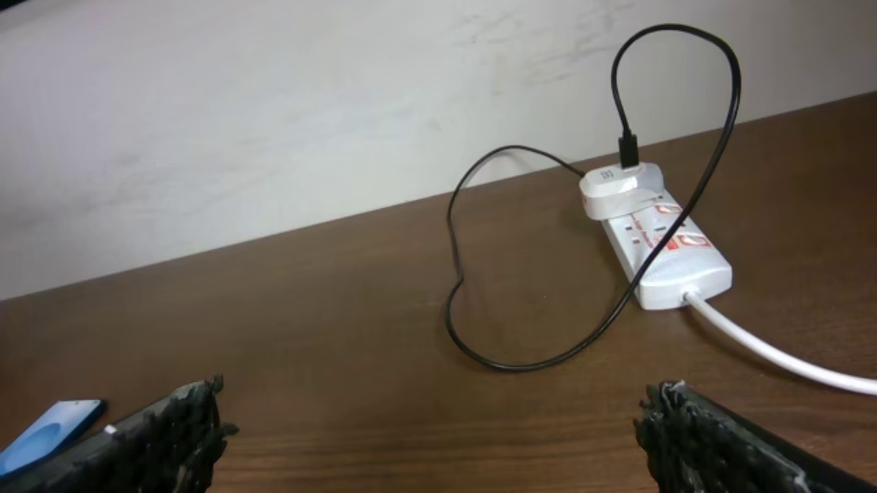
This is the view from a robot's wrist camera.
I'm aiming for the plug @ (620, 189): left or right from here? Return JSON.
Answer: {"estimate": "right"}
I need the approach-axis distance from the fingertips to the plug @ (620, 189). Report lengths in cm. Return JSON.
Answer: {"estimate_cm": 30.0}
